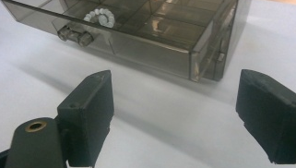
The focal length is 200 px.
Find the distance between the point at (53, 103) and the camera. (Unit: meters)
0.245 m.
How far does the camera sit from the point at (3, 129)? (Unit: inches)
9.0 in.
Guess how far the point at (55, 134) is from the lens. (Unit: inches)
2.6 in.
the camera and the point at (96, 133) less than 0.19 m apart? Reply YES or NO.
YES.
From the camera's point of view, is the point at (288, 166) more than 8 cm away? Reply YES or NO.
YES.
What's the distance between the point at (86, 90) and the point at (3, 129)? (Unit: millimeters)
204 mm.
